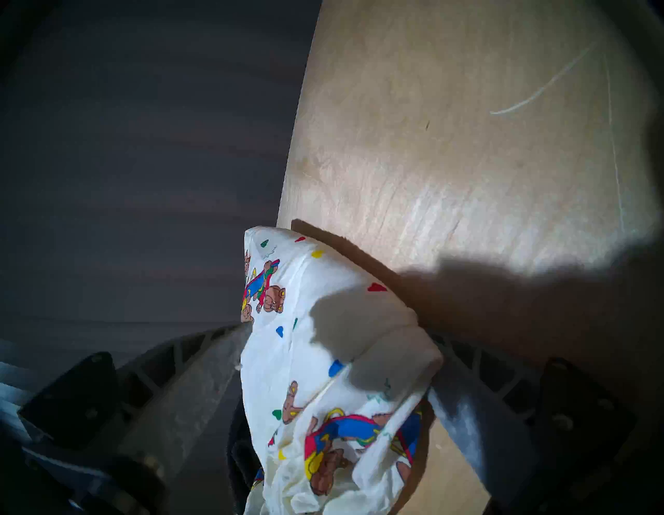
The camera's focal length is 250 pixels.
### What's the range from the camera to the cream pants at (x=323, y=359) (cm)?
10.4 centimeters or so.

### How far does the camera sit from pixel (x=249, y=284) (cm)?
I'd say 21.4 centimeters.

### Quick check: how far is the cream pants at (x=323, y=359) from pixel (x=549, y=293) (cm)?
Around 8.4 centimeters.

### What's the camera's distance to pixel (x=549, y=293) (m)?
It's 0.067 meters away.

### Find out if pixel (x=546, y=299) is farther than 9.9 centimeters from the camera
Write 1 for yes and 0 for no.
0

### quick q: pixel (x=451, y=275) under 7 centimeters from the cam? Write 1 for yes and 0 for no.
0

